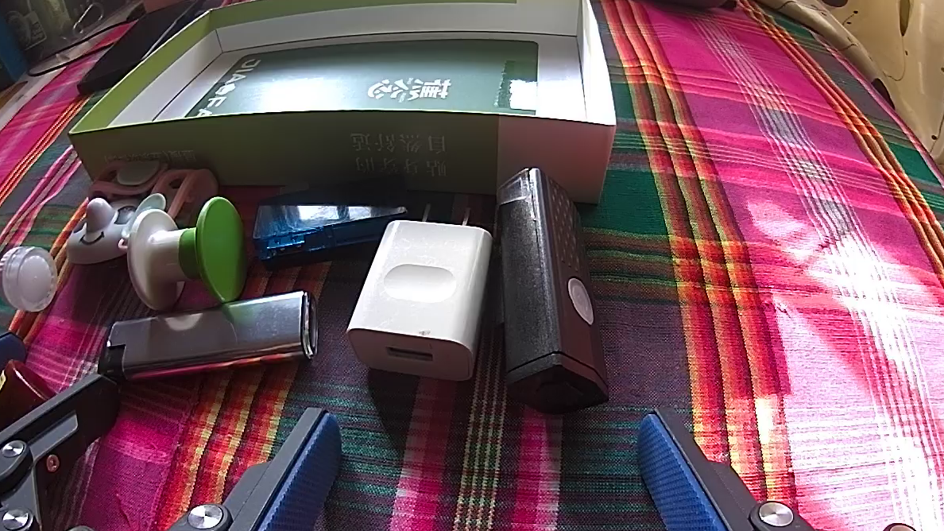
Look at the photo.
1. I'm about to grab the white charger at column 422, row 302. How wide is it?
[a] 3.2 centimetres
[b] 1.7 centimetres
[a]
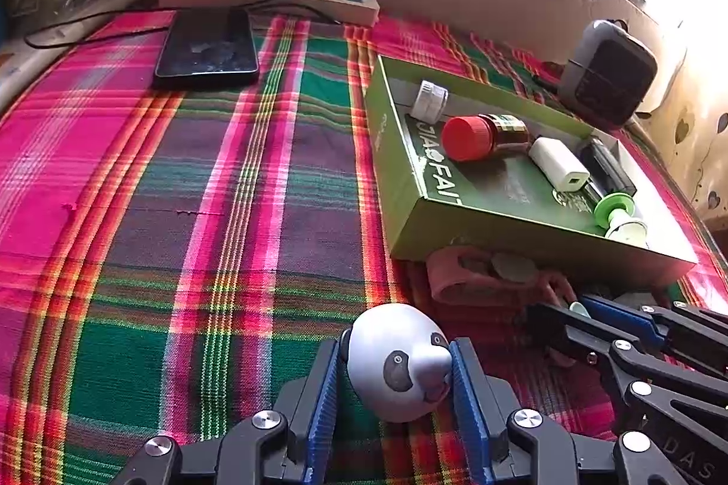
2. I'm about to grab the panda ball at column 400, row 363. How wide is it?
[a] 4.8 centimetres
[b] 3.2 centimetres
[b]
